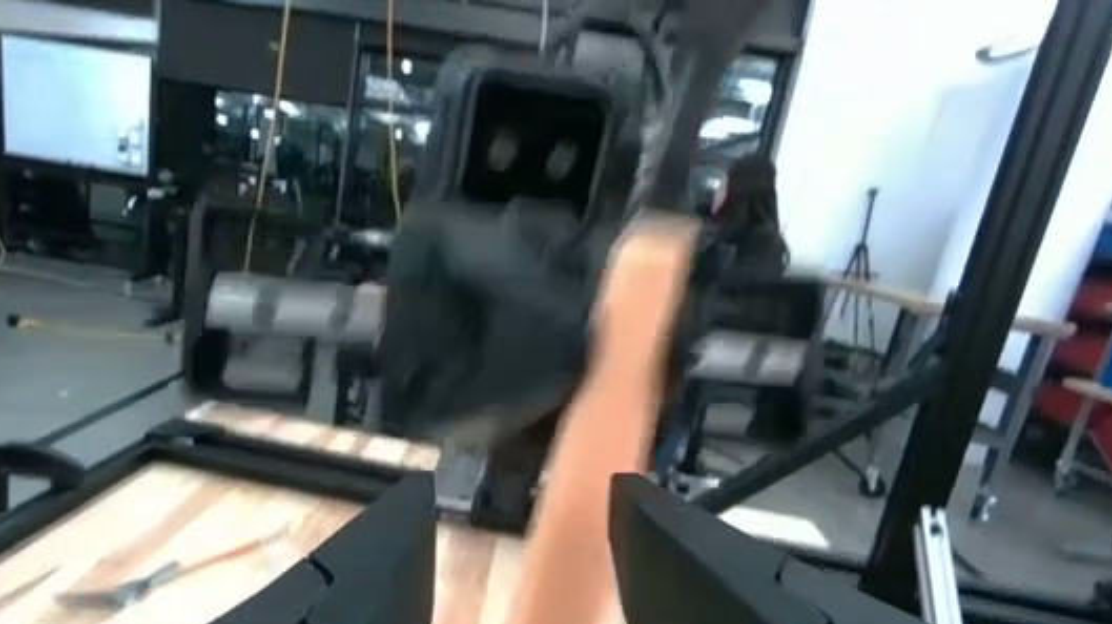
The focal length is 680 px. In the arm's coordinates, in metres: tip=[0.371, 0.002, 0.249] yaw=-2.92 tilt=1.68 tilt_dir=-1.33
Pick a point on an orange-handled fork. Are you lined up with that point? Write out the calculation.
Orange-handled fork: pixel (591, 454)
Spot straight below the gripper: below the picture
Gap right in the picture: about 0.013 m
Gap up in the picture: about 0.016 m
Picture right, in the arm's axes = (cos(yaw), sin(yaw)) = (cos(-2.92), sin(-2.92)) = (-0.976, -0.220)
Picture up, in the arm's axes = (-sin(yaw), cos(yaw)) = (0.220, -0.976)
Move = gap right * picture right + gap up * picture up = 0.013 * (-0.976, -0.220) + 0.016 * (0.220, -0.976) = (-0.009, -0.018) m
New position = tip + move = (0.371, 0.002) + (-0.009, -0.018) = (0.362, -0.016) m
Distance to move = sqrt((-0.009)^2 + (-0.018)^2) = 0.02012 m
Lined up (within 0.02 m)? 0.02012 >= 0.02, so no
